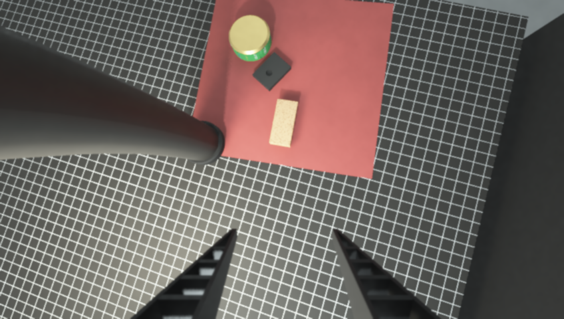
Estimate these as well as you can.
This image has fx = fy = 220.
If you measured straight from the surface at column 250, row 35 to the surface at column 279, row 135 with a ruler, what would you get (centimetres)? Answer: 21
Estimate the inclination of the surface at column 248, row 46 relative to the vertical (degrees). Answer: 90
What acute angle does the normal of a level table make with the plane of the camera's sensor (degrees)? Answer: 82
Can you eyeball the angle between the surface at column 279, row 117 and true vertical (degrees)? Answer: 90
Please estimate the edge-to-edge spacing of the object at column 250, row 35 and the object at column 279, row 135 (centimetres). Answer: 10
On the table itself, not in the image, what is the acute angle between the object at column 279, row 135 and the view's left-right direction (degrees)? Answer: 79
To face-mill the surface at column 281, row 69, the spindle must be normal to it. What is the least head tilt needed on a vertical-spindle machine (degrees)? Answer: 0
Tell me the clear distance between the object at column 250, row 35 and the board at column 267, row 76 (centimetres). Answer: 1
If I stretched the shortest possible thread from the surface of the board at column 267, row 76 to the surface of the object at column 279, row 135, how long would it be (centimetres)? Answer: 3
